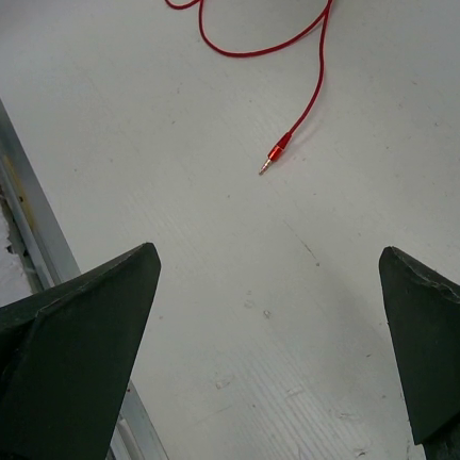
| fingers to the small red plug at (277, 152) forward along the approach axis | 0.156 metres. |
